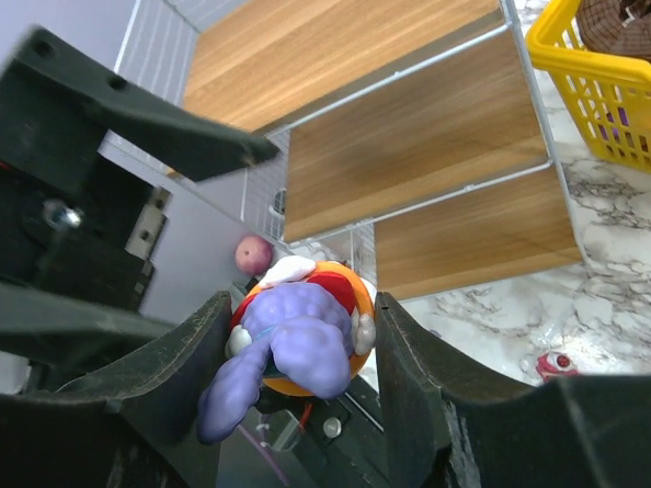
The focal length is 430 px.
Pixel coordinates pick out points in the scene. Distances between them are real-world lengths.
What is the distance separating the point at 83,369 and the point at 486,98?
0.403 m

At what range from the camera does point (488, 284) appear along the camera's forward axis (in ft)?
1.990

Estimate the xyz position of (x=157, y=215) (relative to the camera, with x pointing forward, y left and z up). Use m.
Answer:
(0.242, 0.095, 0.016)

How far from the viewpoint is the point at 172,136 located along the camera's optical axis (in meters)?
0.202

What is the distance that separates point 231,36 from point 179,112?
0.877 ft

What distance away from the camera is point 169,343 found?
0.097 meters

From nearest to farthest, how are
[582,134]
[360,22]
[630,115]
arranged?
[360,22] → [630,115] → [582,134]

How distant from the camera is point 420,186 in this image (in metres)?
0.425

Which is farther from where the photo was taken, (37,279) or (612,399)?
(37,279)

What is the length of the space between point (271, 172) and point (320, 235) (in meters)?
0.104

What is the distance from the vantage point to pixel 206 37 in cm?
45.4

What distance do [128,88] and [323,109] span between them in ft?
0.472

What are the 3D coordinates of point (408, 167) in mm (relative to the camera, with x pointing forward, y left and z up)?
(443, -85, 79)

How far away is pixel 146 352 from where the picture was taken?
0.092m

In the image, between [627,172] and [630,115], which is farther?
[627,172]

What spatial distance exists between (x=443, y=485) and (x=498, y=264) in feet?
1.883

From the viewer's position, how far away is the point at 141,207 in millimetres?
241

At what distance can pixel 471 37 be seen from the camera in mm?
255

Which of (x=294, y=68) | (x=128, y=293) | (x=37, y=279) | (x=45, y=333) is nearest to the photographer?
(x=45, y=333)

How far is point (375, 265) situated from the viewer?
2.373 ft

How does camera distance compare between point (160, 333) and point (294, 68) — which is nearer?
point (160, 333)

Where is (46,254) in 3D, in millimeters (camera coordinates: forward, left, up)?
(198, 130, -5)

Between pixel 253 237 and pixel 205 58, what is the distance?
0.456 m
